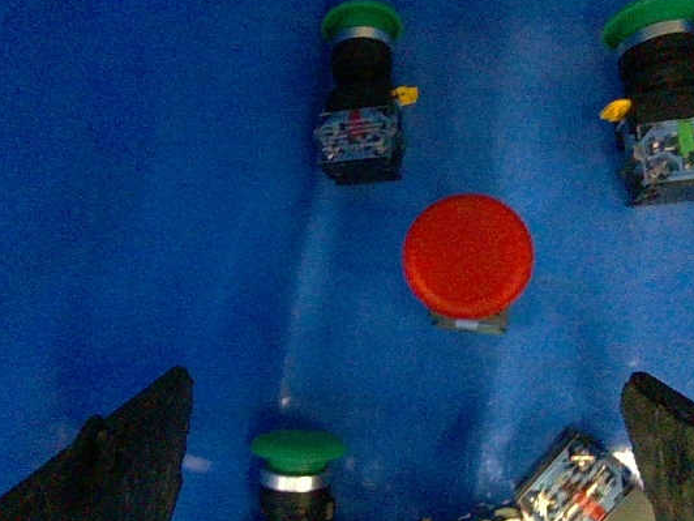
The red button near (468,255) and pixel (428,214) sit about 0.018 m from each other.
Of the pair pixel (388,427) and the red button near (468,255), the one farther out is pixel (388,427).
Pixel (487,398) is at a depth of 0.204 m.
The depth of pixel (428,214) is 0.159 m.
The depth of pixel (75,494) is 0.068 m.
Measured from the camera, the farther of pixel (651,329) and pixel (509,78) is pixel (509,78).
